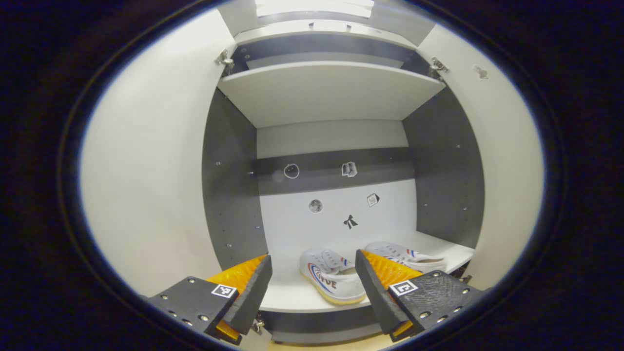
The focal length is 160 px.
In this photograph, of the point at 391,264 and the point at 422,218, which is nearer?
the point at 391,264

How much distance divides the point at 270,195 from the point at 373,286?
41.2 cm

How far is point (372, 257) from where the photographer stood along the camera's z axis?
0.414 feet

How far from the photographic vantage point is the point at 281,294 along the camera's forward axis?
0.225 m

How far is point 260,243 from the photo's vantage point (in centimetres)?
38.6

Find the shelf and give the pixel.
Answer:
(292, 298)

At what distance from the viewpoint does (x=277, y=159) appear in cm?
46.2

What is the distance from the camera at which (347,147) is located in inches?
18.62

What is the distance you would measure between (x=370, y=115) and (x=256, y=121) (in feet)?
1.193

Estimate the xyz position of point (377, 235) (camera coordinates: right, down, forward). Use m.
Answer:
(0.216, 0.218, 0.457)

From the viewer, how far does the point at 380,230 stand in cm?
46.1

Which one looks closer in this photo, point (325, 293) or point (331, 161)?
point (325, 293)

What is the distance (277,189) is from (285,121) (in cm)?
24.1

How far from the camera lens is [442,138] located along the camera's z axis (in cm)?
29.6

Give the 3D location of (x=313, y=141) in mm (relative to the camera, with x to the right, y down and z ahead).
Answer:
(4, -129, 472)

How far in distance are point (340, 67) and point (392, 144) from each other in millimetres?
347

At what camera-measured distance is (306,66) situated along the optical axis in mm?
232

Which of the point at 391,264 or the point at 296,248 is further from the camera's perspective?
the point at 296,248
